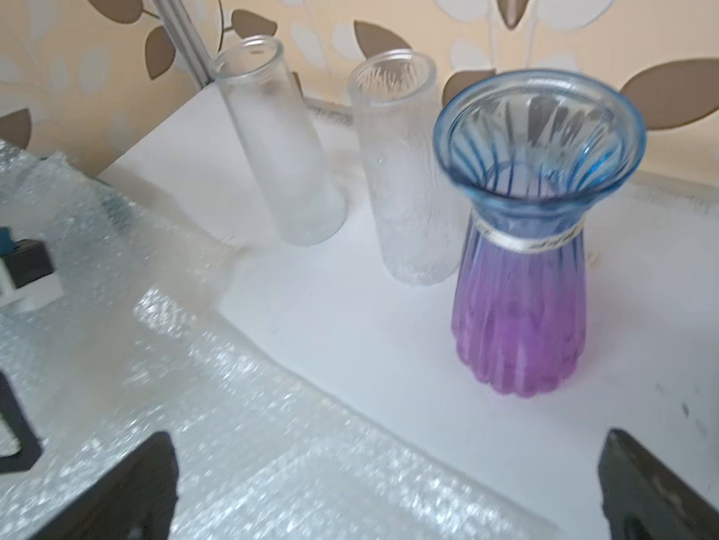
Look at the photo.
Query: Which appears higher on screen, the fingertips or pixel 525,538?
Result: the fingertips
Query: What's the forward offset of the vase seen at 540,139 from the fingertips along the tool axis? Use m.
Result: 0.176
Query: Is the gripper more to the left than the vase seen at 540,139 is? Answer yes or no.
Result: yes
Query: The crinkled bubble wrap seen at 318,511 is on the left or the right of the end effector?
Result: left
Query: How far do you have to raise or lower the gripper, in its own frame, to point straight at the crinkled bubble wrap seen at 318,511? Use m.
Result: down by 0.234
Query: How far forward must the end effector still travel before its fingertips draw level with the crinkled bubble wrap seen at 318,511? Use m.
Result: 0.128
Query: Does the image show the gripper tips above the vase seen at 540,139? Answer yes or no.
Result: no
